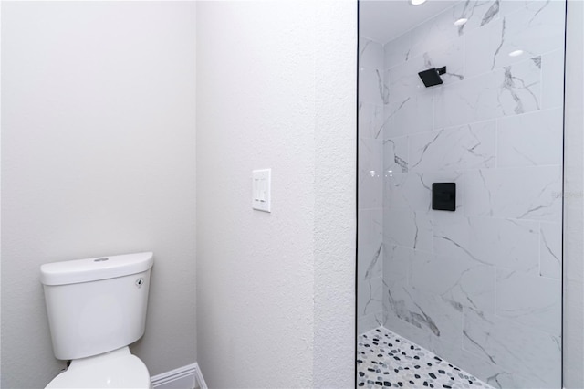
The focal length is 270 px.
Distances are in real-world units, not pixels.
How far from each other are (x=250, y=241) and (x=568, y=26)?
134cm

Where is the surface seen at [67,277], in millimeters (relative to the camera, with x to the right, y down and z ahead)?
(-885, 325, 1075)

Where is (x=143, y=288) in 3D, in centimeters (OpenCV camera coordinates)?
(-68, 43, 125)

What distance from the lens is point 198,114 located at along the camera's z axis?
1.45 m

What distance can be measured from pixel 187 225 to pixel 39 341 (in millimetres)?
765

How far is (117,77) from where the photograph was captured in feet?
4.27

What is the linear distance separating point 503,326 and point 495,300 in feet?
0.32

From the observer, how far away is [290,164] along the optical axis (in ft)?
2.16

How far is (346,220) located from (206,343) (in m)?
1.14

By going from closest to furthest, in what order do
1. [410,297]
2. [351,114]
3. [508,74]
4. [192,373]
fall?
[351,114], [508,74], [410,297], [192,373]

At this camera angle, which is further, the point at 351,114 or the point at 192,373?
the point at 192,373

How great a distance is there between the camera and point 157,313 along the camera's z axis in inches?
56.3

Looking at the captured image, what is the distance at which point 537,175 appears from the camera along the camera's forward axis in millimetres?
1002

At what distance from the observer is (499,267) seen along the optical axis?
3.54ft

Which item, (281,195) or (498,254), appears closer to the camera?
(281,195)

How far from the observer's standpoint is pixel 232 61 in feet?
3.29

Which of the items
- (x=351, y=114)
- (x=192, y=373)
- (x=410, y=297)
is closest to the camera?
(x=351, y=114)

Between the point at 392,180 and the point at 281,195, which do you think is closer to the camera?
the point at 281,195

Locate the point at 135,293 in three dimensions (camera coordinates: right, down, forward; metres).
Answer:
(-0.70, 0.44, 1.21)

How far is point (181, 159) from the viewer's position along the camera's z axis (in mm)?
1464

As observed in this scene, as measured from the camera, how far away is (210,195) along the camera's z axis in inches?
49.8

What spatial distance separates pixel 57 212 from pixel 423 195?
1.62 metres

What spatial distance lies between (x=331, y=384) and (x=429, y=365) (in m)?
0.84
